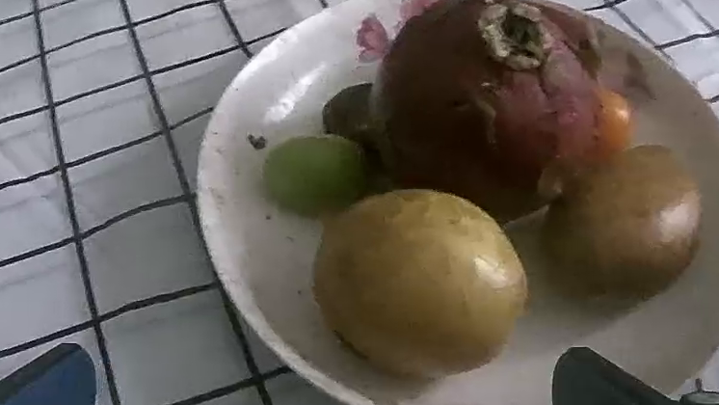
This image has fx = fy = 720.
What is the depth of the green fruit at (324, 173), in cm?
24.9
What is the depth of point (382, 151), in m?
0.228
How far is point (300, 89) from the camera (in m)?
0.281
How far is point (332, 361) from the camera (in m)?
0.204
